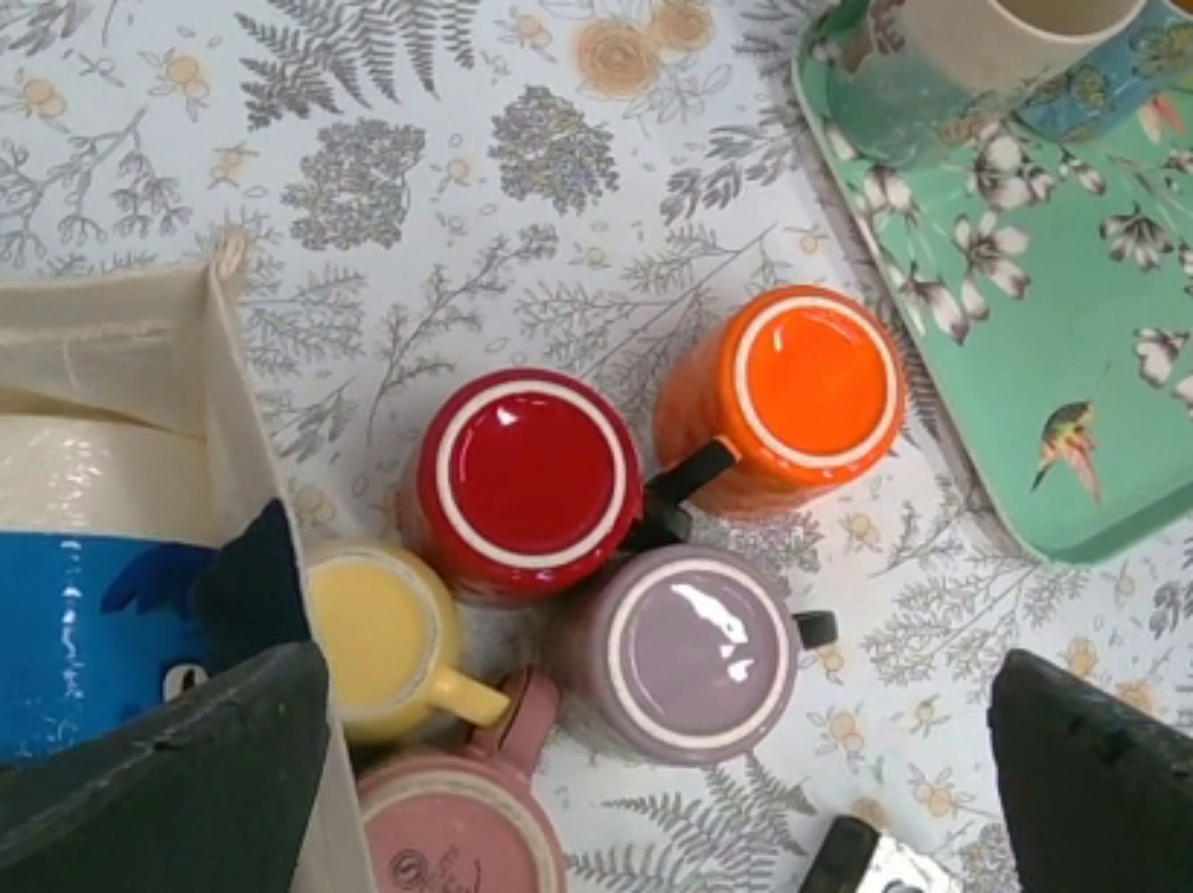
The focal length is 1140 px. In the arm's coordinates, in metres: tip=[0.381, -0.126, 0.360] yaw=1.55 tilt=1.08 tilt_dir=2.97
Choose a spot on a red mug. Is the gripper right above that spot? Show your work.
Red mug: at (525, 475)
Spot straight below the gripper: (458, 718)
Gap right in the image ≈ 0.020 m
Gap up in the image ≈ 0.088 m
Image right, in the arm's axes = (cos(yaw), sin(yaw)) = (cos(1.55), sin(1.55)) = (0.021, 1.000)
Image up, in the arm's axes = (-sin(yaw), cos(yaw)) = (-1.000, 0.021)
Move = gap right * image right + gap up * image up = 0.020 * (0.021, 1.000) + 0.088 * (-1.000, 0.021) = (-0.088, 0.022) m
New position = tip + move = (0.381, -0.126) + (-0.088, 0.022) = (0.293, -0.104) m
Length of the move = sqrt((-0.088)^2 + 0.022^2) = 0.091 m
Lined up (within 0.02 m)? 0.091 >= 0.02, so no
